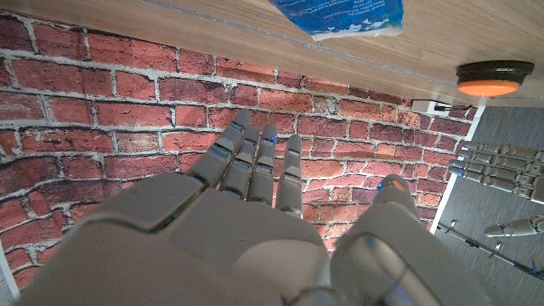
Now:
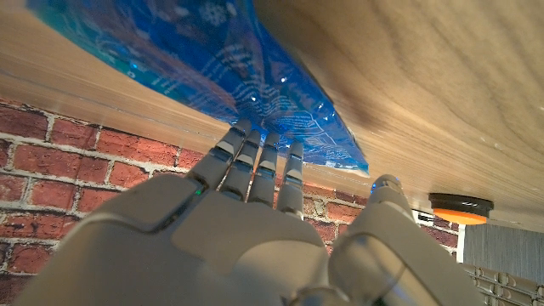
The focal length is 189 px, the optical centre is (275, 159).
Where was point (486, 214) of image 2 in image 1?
[521, 80]
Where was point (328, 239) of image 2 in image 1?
[339, 135]
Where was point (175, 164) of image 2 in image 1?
[177, 69]
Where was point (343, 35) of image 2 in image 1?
out of view
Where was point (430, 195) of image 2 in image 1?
[460, 68]
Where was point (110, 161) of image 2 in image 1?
[111, 71]
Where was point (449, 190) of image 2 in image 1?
[486, 54]
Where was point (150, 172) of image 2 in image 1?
[154, 81]
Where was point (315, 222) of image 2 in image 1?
[327, 120]
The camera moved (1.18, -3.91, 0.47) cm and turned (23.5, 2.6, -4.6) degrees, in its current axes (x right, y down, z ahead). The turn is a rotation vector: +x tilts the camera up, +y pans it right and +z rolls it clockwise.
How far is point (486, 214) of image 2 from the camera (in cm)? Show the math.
In image 1: (521, 80)
Lens distortion: small, but non-square pixels can throw off triangulation
Depth ≈ 31.5 cm
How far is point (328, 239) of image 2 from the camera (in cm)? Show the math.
In image 1: (339, 135)
Lens distortion: small, but non-square pixels can throw off triangulation
Depth ≈ 65.8 cm
